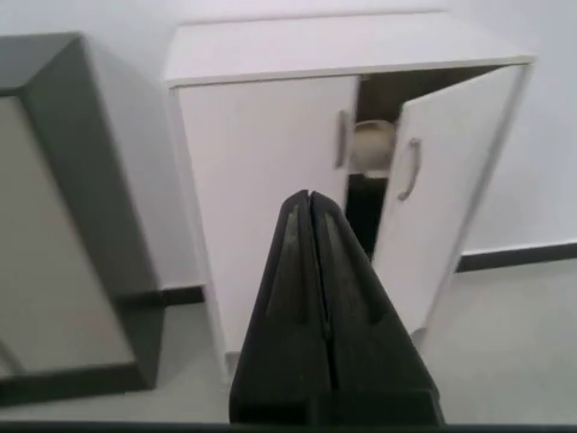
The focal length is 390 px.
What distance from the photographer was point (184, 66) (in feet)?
1.66

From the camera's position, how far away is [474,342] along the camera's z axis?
3.345 feet

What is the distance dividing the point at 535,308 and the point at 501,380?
0.27 metres

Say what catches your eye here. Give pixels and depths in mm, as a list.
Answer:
- dark skirting board [569,251]: 1227 mm

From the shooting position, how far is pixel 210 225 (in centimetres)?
61.9

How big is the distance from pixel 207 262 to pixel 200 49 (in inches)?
13.13

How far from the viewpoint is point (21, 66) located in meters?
0.52

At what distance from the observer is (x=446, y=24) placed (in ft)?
2.19

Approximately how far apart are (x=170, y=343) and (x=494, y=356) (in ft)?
2.69

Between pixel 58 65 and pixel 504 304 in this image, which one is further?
pixel 504 304

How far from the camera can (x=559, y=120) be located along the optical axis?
0.93 meters

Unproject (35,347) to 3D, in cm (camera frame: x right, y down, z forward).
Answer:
(-48.5, 25.0, 73.5)

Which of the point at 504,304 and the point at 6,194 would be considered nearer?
the point at 6,194

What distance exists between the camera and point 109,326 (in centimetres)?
73.2

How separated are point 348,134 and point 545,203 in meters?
0.82

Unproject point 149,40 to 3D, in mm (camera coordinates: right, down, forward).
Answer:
(-242, -306, 679)

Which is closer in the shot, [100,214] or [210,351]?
[100,214]

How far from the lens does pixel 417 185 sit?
64.9cm
